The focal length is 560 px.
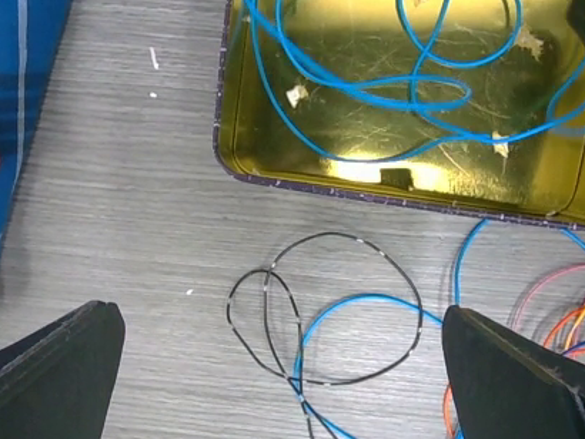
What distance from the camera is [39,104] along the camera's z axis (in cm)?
28.0

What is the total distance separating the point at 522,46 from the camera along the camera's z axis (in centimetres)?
26.6

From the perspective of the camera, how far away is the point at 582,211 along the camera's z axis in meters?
0.25

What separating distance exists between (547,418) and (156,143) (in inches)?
9.28

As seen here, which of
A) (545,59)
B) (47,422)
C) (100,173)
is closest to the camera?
(47,422)

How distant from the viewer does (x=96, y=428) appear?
0.420ft

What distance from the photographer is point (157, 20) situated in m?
0.28

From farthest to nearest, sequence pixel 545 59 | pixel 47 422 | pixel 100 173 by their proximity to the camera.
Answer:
pixel 100 173
pixel 545 59
pixel 47 422

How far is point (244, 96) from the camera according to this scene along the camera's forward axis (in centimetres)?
27.5

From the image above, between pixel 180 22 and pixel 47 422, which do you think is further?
pixel 180 22

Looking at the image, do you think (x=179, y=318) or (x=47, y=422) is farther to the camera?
(x=179, y=318)

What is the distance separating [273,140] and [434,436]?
0.18 m

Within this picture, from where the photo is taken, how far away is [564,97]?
26.7cm

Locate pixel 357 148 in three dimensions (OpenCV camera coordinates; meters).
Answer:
(0.032, -0.034, 0.276)

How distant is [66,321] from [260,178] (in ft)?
0.39

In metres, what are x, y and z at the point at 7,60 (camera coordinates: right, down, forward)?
(-0.128, -0.071, 0.255)

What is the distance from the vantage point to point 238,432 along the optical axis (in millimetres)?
299

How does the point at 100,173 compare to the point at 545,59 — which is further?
the point at 100,173

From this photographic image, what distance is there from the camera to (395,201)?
0.755 feet

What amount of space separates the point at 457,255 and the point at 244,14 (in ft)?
0.51

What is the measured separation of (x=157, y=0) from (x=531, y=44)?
0.18 meters

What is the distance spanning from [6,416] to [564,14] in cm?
27.7

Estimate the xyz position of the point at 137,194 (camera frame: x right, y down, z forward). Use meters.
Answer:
(-0.079, -0.013, 0.288)
